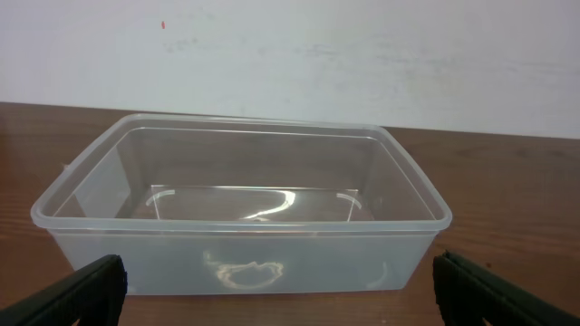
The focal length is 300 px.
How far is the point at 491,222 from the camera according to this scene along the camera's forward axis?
1.276ft

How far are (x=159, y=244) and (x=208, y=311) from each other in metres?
0.08

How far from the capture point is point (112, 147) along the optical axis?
30.5cm

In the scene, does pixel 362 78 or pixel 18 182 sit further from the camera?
pixel 362 78

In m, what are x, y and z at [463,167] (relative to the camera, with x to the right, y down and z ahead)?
(0.300, 0.006, 0.510)

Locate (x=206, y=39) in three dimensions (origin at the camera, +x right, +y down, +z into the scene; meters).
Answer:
(-0.152, -0.221, 0.522)

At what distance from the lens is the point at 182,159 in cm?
37.5

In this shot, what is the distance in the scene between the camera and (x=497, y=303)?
64 mm

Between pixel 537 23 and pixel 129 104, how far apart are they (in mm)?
786

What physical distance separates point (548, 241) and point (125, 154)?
1.720ft

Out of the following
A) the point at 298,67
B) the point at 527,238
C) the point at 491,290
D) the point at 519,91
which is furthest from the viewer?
the point at 519,91

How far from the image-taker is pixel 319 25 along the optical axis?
525 millimetres

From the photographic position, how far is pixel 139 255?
222mm

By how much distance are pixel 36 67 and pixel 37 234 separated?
1.240ft

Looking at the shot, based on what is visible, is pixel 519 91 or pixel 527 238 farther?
pixel 519 91

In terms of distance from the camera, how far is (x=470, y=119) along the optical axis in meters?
0.63

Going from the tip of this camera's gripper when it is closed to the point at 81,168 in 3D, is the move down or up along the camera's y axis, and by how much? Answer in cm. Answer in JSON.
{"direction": "up", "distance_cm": 2.9}

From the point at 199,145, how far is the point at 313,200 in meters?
0.16

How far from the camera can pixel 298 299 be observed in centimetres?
27.3

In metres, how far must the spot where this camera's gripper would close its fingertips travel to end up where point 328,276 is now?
0.18

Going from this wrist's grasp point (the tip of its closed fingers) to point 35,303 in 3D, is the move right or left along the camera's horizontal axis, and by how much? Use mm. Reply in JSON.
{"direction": "left", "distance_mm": 53}

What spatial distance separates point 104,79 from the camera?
0.54 metres

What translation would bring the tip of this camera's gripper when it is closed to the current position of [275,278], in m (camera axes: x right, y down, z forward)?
(-0.014, 0.068, 0.164)

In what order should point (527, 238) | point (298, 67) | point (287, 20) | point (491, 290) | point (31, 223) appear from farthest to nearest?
point (298, 67), point (287, 20), point (527, 238), point (31, 223), point (491, 290)

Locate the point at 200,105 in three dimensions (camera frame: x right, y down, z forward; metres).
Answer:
(-0.180, -0.115, 0.584)

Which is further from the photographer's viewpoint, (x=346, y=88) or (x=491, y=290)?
(x=346, y=88)

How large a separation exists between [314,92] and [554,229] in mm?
429
